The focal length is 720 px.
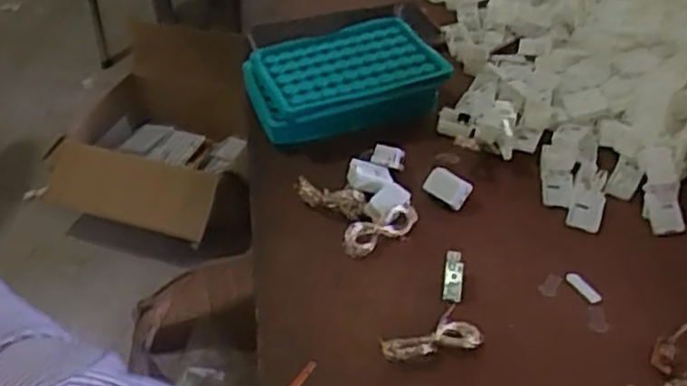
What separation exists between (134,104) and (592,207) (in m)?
1.524

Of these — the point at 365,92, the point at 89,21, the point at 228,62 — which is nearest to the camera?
the point at 365,92

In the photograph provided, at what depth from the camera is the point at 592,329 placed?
16.26 inches

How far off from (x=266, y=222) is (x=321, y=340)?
10.0 centimetres

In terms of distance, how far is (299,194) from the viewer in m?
0.481

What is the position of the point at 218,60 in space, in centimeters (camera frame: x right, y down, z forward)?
(-25.6, -27.0, 144.8)

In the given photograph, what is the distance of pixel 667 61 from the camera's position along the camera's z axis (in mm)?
541

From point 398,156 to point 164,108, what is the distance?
1335 mm

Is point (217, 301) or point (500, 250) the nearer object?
point (500, 250)

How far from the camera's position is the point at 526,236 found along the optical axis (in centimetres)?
46.9

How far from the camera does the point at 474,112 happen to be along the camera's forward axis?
0.552 metres

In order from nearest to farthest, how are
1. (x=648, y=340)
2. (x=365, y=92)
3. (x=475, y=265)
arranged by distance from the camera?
1. (x=648, y=340)
2. (x=475, y=265)
3. (x=365, y=92)

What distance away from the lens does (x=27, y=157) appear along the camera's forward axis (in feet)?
6.517

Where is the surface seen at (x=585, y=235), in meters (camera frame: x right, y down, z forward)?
(0.154, 0.027, 0.474)

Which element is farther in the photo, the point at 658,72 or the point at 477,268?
the point at 658,72

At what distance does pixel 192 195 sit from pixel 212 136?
0.276m

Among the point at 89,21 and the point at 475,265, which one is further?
the point at 89,21

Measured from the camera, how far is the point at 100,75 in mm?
2160

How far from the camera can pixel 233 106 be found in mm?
1495

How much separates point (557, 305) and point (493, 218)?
0.078 m

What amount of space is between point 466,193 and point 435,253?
2.18 inches

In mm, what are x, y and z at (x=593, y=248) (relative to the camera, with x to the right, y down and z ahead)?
(157, 35, 465)

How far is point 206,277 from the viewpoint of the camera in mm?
1062
